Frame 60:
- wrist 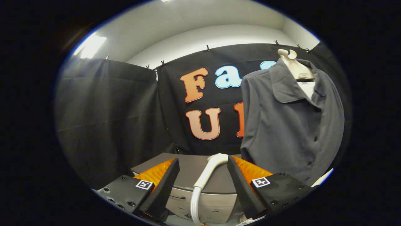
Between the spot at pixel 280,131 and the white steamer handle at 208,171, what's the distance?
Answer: About 0.305 metres.
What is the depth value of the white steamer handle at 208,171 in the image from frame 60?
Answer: About 0.350 metres.
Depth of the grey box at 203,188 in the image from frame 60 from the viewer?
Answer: About 0.271 metres.
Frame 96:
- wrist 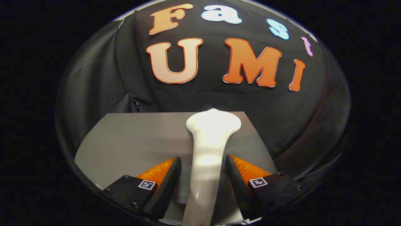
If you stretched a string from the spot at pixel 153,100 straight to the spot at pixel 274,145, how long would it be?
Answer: About 1.134 metres.
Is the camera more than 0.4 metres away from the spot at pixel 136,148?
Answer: No.
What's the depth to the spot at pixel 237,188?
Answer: About 0.074 metres.
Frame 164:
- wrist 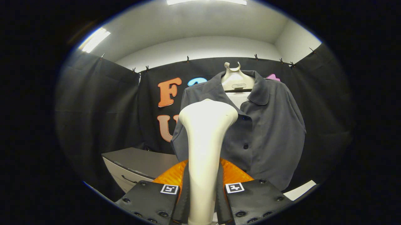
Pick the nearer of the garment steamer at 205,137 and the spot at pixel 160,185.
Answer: The spot at pixel 160,185.
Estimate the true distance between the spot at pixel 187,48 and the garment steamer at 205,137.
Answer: About 1.806 metres.
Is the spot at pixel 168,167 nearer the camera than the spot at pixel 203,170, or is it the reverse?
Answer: The spot at pixel 203,170.
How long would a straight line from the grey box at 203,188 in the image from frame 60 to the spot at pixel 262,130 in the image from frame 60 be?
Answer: About 0.287 metres.
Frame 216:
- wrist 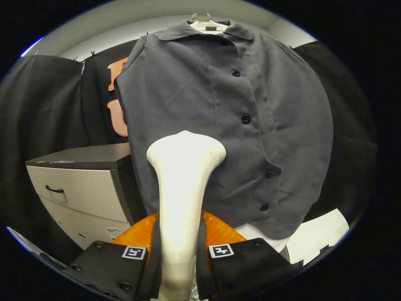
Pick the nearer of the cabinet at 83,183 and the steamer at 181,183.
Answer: The steamer.
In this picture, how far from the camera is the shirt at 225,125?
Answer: About 0.216 metres.
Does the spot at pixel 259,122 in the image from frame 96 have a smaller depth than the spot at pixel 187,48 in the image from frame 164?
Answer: Yes.
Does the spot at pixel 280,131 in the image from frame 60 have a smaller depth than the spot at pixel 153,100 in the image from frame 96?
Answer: Yes.
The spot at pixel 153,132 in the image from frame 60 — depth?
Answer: About 0.874 metres.
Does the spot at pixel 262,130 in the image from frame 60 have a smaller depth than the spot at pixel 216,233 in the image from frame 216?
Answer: No.
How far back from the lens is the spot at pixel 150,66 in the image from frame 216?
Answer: About 0.210 metres.
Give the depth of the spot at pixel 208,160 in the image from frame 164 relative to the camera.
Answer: About 0.105 metres.
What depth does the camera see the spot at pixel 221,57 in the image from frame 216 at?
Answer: About 0.203 metres.
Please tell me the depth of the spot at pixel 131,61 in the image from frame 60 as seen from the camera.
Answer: About 1.715 metres.
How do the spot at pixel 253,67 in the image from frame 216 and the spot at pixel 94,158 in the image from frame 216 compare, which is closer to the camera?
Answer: The spot at pixel 253,67 in the image from frame 216.
